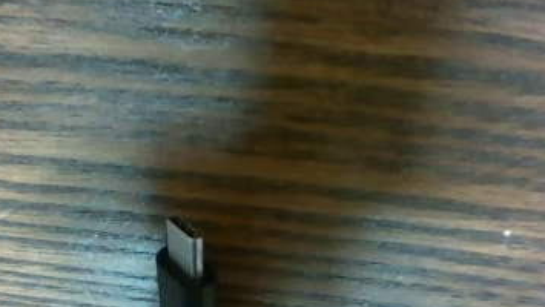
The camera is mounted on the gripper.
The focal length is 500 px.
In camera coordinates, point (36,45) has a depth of 7 centimeters.
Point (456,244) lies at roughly 8 centimeters from the camera.
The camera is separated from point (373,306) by 9 centimeters.
